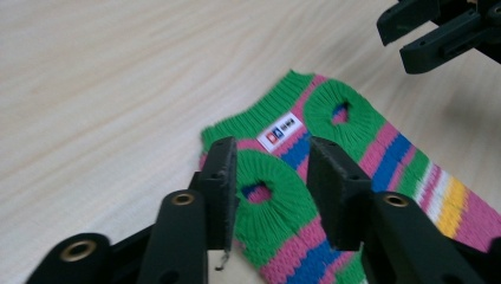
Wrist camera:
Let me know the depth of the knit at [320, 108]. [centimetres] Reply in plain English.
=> The camera is separated from the knit at [320, 108] by 21.5 cm.
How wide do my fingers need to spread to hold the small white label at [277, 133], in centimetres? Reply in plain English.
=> Measured across, the small white label at [277, 133] comes to 1.4 cm.
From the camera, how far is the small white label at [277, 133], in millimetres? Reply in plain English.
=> Relative to the camera, the small white label at [277, 133] sits at a depth of 190 mm.
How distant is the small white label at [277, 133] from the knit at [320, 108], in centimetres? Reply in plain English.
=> The small white label at [277, 133] lies at a distance from the knit at [320, 108] of about 5.1 cm.
